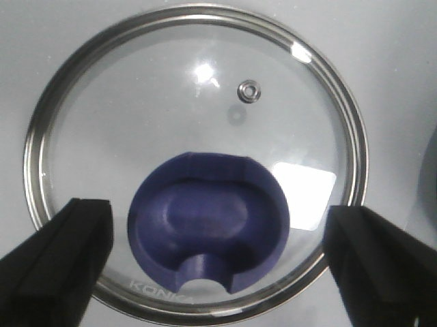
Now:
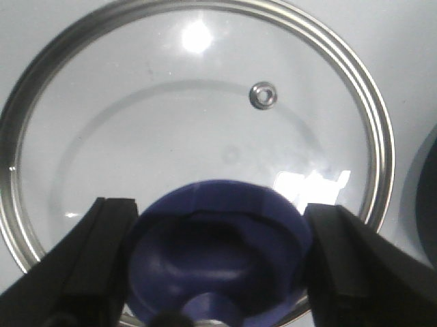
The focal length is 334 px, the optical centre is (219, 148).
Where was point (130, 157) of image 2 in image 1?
[123, 118]
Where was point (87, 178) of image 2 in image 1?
[73, 140]
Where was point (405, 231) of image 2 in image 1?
[422, 208]
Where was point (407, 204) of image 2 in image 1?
[425, 178]
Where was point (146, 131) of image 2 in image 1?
[140, 89]
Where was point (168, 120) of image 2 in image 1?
[165, 77]
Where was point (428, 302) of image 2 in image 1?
on the gripper
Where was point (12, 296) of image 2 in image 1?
on the gripper
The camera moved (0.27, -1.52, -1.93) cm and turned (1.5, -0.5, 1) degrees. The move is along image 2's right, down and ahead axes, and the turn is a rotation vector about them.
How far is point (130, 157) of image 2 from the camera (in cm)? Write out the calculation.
Match in image 1: (123, 118)
Lens distortion: small
Corrected for the turn = (123, 118) rotated by (-1.5, 0.5, -1) degrees = (126, 129)
Disparity in y = 129 - 157 = -28 px
Pixels from centre = 129 - 148 = -19 px
Depth = (focal length * move down - pixels from centre * move ahead) / disparity = (334 * (-1.52) - (-19) * (-1.93)) / (-28) = (-507.68 - 36.67) / (-28) = -544.35 / (-28) = 19.4 cm
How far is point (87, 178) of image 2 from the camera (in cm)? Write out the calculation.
Match in image 1: (73, 140)
Lens distortion: small
Corrected for the turn = (73, 140) rotated by (-1.5, 0.5, -1) degrees = (76, 151)
Disparity in y = 151 - 178 = -27 px
Pixels from centre = 151 - 148 = 3 px
Depth = (focal length * move down - pixels from centre * move ahead) / disparity = (334 * (-1.52) - 3 * (-1.93)) / (-27) = (-507.68 - (-5.79)) / (-27) = -501.89 / (-27) = 18.6 cm
